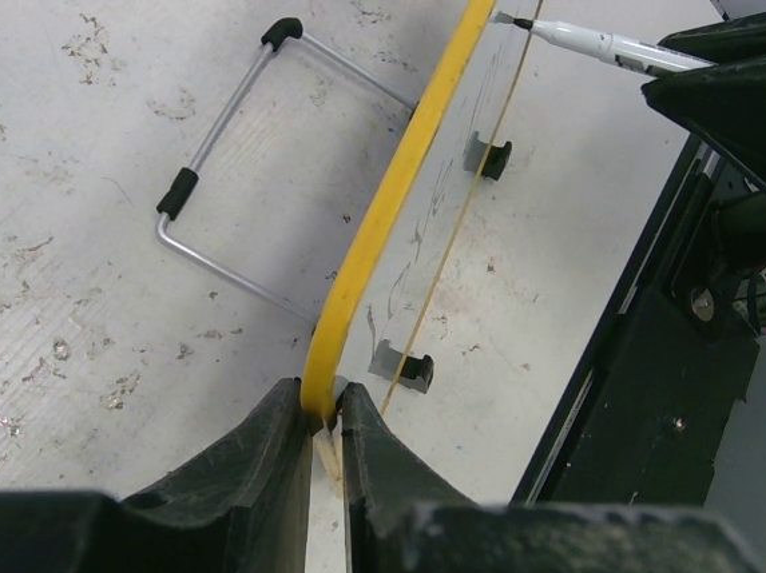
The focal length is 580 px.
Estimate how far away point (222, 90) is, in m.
0.317
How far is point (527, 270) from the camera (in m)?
0.401
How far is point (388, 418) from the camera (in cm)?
33.4
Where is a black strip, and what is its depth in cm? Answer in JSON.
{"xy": [174, 199], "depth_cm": 29.1}
